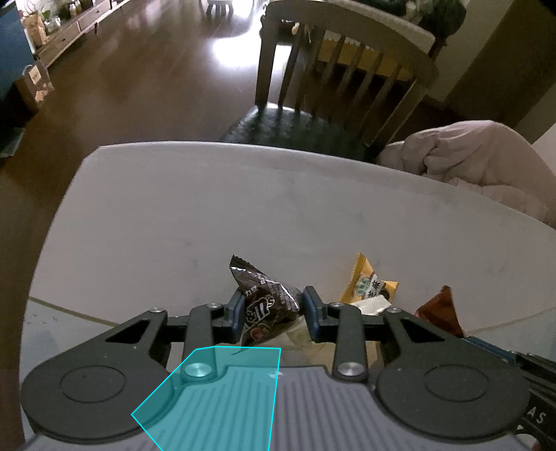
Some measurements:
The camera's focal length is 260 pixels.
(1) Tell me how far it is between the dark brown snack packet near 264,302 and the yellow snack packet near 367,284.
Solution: It comes to 0.099 metres.
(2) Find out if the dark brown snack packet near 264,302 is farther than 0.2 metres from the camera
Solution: no
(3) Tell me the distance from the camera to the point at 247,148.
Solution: That's 0.247 metres.
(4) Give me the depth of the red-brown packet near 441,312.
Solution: Maybe 0.167 metres.
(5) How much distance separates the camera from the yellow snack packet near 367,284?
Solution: Somewhere near 0.195 metres.
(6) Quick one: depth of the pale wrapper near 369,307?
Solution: About 0.157 metres from the camera.
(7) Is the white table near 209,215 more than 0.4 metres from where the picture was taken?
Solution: no
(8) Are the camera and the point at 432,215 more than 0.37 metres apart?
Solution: no
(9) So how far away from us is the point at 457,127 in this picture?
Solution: It's about 0.445 metres away.
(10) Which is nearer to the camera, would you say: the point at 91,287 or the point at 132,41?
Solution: The nearer one is the point at 91,287.
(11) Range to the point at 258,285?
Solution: It's about 0.141 metres away.
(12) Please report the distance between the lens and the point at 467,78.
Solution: Approximately 1.215 metres.
